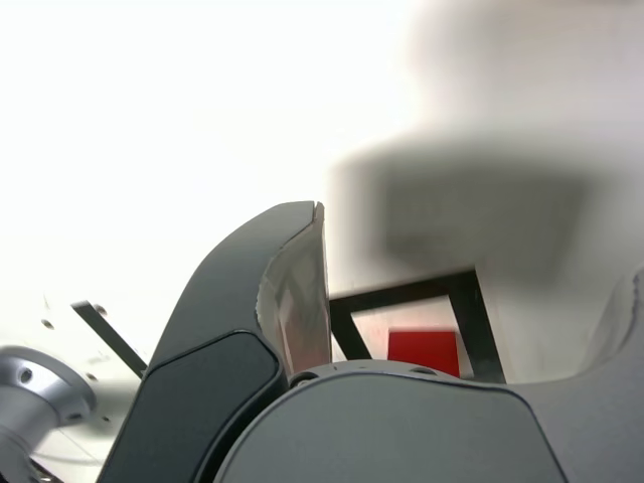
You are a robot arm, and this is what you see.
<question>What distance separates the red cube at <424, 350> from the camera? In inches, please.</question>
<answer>about 9.4 inches</answer>
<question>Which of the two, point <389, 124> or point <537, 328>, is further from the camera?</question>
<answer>point <537, 328></answer>
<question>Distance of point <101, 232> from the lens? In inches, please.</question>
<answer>about 9.9 inches</answer>
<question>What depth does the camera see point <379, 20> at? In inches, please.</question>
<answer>about 6.2 inches</answer>
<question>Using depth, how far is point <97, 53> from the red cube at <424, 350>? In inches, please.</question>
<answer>about 9.3 inches</answer>
